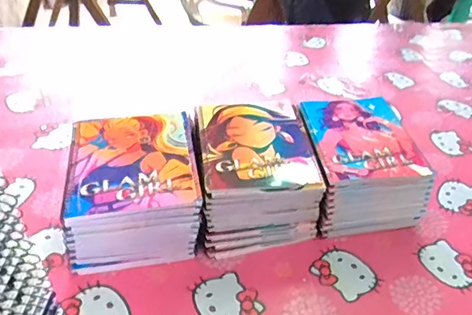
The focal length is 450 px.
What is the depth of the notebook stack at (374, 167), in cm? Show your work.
Edges: (364, 98), (364, 233)
Actual size ≈ 21.3 cm
Apparent size = 233 - 98 = 135 px
Distance from the camera = focal length · actual size / apparent size = 450 · 21.3 / 135 = 71.0 cm
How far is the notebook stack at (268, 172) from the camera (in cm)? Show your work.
Edges: (250, 104), (250, 253)
Actual size ≈ 22.3 cm
Apparent size = 253 - 104 = 149 px
Distance from the camera = focal length · actual size / apparent size = 450 · 22.3 / 149 = 67.3 cm
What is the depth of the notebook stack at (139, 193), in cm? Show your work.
Edges: (131, 116), (131, 267)
Actual size ≈ 21.1 cm
Apparent size = 267 - 116 = 151 px
Distance from the camera = focal length · actual size / apparent size = 450 · 21.1 / 151 = 62.9 cm
